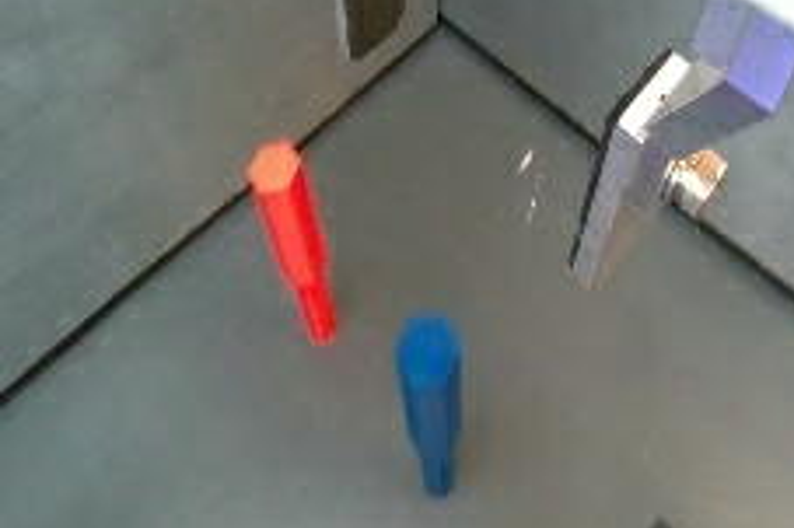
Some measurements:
If the red peg at (295,243) and the blue peg at (428,403) got mixed up and traded places, where would the red peg at (295,243) sit relative to the blue peg at (428,403) afterward, right or left?
Right
Excluding the object nearer the left edge of the view, which one remains, the red peg at (295,243) or the blue peg at (428,403)?
The blue peg
